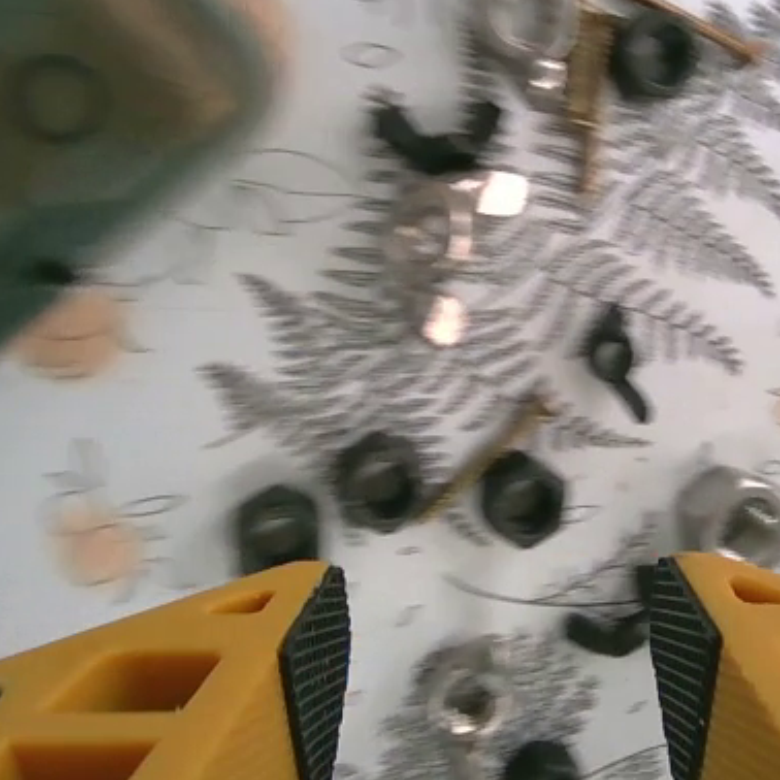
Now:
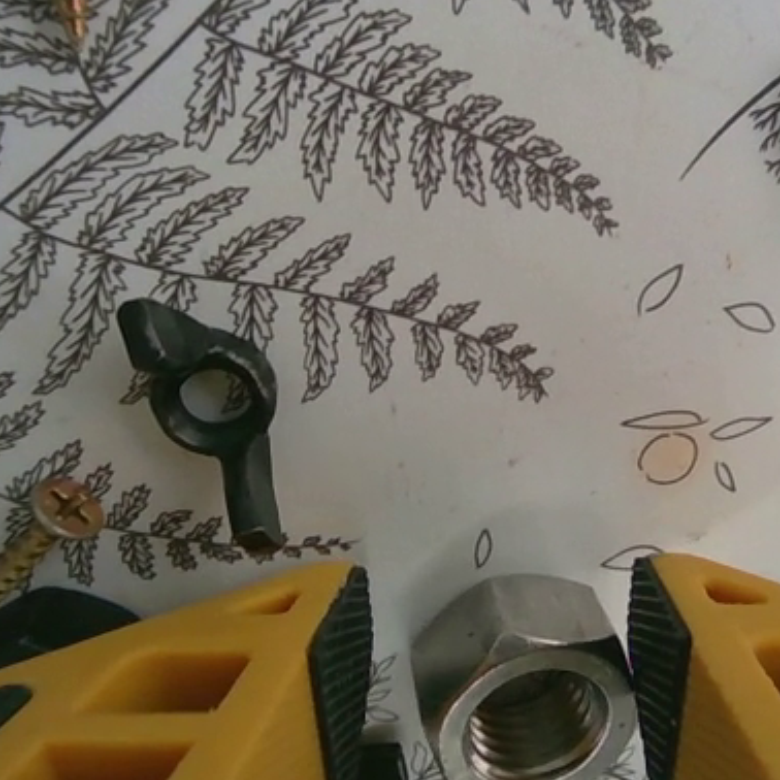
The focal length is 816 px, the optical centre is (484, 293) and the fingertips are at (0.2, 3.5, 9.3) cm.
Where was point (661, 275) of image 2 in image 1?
out of view
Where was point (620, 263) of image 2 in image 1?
[773, 312]
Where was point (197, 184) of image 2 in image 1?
[614, 262]
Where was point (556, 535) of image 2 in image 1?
[739, 448]
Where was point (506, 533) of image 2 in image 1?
[718, 444]
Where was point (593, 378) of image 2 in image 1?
[759, 367]
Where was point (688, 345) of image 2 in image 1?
out of view
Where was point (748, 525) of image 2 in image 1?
out of view
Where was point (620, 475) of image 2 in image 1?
[768, 420]
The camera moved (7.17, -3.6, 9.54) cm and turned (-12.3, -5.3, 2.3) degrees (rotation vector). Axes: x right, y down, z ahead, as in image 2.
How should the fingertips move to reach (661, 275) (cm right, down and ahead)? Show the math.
Same point in image 1: out of view, so can't triangulate
Estimated depth ≈ 9.0 cm
Right of the camera = (x - centre x) × depth / focal length = (661 - 484) × 9.0 / 816 = 2.0 cm
Down from the camera = (y - centre y) × depth / focal length = (275 - 293) × 9.0 / 816 = -0.2 cm
From the fingertips = (right, down, depth) - fingertips = (2.0, -0.2, 9.0) - (0.2, 3.5, 9.3) = (1.8, -3.7, -0.3) cm
Would the fingertips close on that exact spot? no
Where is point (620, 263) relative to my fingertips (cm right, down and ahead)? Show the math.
Same point in image 1: (773, 312)
Lens distortion: small
With the camera's turn undone = (773, 312) rotated by (12.3, 5.3, -2.3) degrees = (865, 118)
Shift in x = 865 - 620 = 245 px
Pixels from centre = 865 - 484 = 381 px
Depth = (focal length × move right - pixels from centre × move ahead) / shift = (816 × 7.17 - 381 × 9.54) / 245 = (5850.72 - 3634.74) / 245 = 2215.98 / 245 = 9.0 cm
Right of the camera = (x - centre x) × depth / focal length = (620 - 484) × 9.0 / 816 = 1.5 cm
Down from the camera = (y - centre y) × depth / focal length = (263 - 293) × 9.0 / 816 = -0.3 cm
From the fingertips = (right, down, depth) - fingertips = (1.5, -0.3, 9.0) - (0.2, 3.5, 9.3) = (1.3, -3.8, -0.3) cm
Would the fingertips close on that exact spot? no
